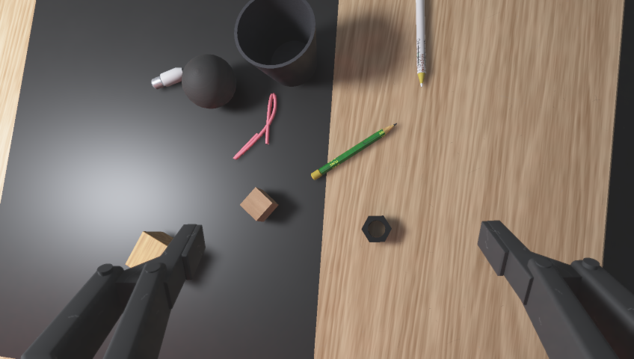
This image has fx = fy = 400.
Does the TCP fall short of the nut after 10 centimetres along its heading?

Yep.

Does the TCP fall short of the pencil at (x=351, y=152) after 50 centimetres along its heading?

Nope.

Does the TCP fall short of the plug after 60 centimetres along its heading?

Nope.

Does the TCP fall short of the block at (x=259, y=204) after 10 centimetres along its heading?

Yep.

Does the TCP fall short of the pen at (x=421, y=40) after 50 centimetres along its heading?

Nope.

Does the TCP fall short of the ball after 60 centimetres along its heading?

Nope.

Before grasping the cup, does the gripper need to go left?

Yep.

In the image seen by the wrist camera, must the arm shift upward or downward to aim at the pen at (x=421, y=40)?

Up.

